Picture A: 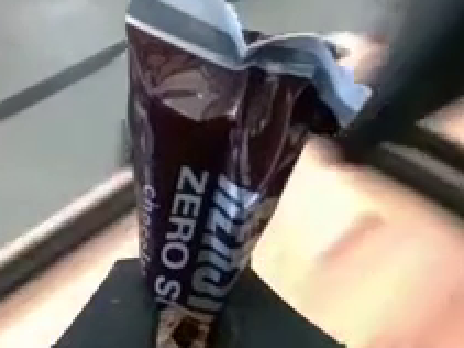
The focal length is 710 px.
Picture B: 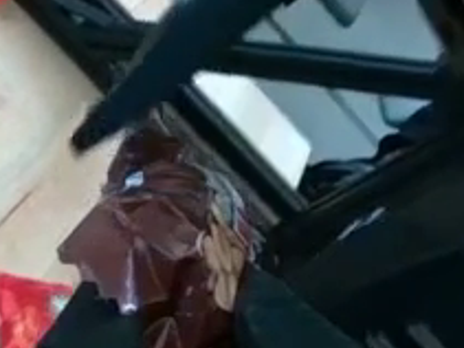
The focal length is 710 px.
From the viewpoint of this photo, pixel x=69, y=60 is 0.52 m away.
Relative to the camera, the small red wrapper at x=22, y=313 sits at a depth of 0.39 m.
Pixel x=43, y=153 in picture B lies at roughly 0.46 m from the camera.
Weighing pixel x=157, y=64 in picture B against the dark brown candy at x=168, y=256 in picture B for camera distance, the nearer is the dark brown candy at x=168, y=256 in picture B.
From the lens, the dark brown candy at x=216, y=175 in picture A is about 0.08 m away.
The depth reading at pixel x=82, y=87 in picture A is 2.13 m.
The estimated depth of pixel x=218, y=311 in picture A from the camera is 0.09 m.
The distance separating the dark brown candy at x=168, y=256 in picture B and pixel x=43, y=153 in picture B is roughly 0.39 m.
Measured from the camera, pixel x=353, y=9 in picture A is 2.64 m away.
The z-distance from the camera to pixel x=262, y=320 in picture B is 0.09 m.
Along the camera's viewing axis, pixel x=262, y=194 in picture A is 0.09 m out.
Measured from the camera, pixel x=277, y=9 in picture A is 2.58 m away.
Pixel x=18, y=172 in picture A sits 1.82 m from the camera.
